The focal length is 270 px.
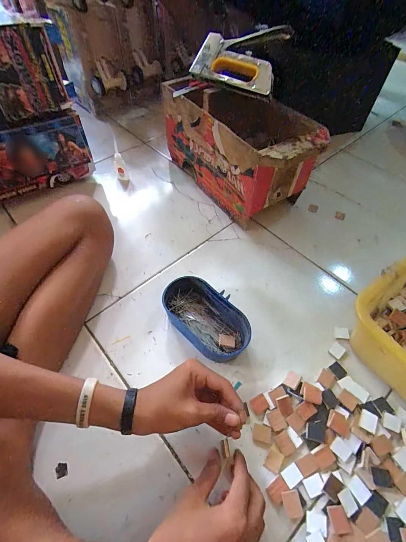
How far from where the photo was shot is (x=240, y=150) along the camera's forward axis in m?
0.476

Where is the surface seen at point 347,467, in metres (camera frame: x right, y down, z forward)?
(0.183, 0.250, 0.346)

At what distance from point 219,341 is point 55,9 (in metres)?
0.933

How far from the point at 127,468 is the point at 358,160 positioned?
0.907m

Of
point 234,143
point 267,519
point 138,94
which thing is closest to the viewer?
point 267,519

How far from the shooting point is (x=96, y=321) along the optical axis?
46.3 centimetres

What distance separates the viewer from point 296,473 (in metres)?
0.344

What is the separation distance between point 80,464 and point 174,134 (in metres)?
0.681

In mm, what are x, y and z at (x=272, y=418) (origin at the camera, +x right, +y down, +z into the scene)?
(96, 204, 375)

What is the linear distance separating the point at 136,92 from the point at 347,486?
1.031 metres

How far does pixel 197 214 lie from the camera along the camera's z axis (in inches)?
23.85

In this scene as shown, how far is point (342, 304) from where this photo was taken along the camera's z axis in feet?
1.563

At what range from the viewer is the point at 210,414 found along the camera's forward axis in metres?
0.315

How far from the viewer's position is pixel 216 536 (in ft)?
0.834

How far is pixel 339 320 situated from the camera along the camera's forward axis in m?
0.461

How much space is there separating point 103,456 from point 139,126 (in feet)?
2.924

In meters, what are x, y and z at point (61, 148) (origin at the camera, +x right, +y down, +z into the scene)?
(-0.304, -0.265, 0.586)

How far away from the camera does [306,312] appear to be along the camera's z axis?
1.579 ft

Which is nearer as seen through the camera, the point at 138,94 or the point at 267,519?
the point at 267,519

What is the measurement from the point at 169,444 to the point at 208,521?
114 mm

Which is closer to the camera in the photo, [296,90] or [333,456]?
[333,456]

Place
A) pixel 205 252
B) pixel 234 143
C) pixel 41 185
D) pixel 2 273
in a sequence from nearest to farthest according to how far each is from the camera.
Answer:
1. pixel 2 273
2. pixel 234 143
3. pixel 205 252
4. pixel 41 185

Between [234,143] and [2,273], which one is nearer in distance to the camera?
[2,273]
